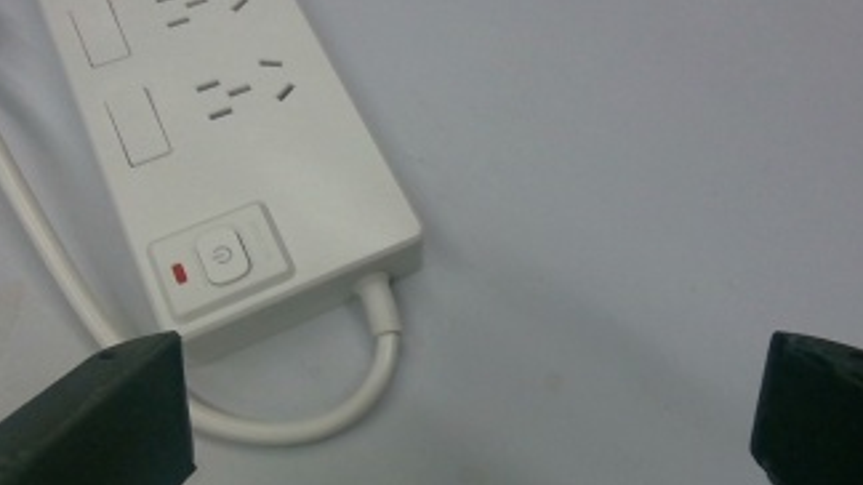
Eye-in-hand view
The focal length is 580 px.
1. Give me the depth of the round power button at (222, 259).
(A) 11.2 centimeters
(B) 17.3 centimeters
(B) 17.3 centimeters
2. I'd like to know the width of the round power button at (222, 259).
1.3 centimeters
